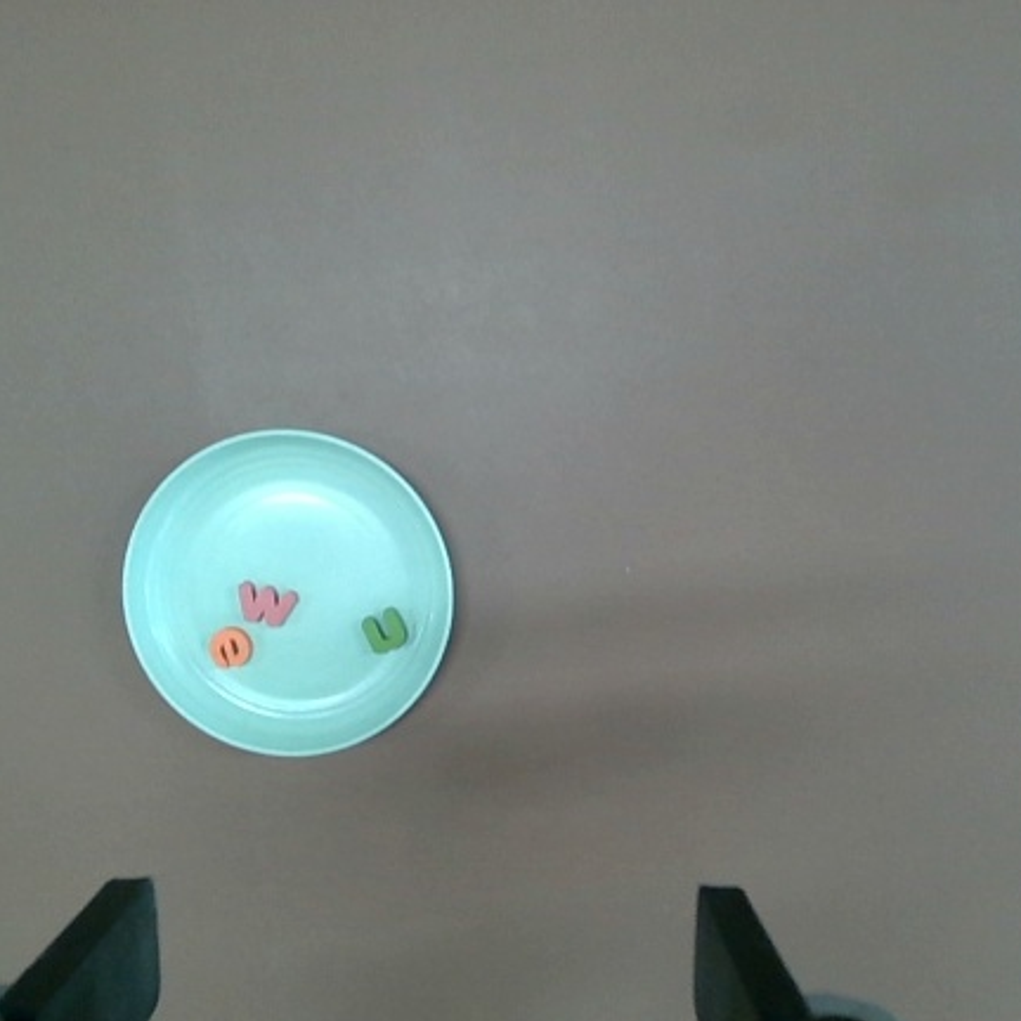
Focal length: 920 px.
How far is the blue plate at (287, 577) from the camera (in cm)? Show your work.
True size ≈ 19.7 cm
Edges: (124, 593), (452, 593)
Apparent size = 452 − 124 = 328 px
Depth = focal length × true size ÷ apparent size = 920 × 19.7 ÷ 328 = 55.3 cm
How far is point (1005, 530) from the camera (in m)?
0.564
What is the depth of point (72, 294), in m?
0.547
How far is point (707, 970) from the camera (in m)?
0.142
